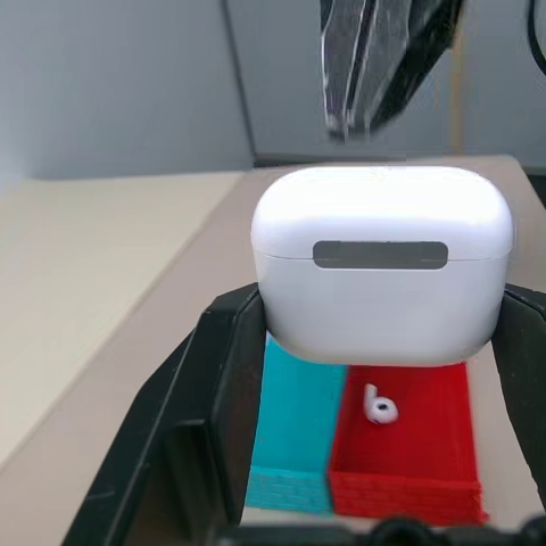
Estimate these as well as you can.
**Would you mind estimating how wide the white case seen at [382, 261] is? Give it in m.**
Close to 0.047 m.

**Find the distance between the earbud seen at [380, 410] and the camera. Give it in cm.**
25.6 cm from the camera.

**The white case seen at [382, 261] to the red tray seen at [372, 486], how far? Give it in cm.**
I'd say 15.5 cm.

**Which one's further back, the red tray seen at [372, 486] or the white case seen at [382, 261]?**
The red tray is deeper.

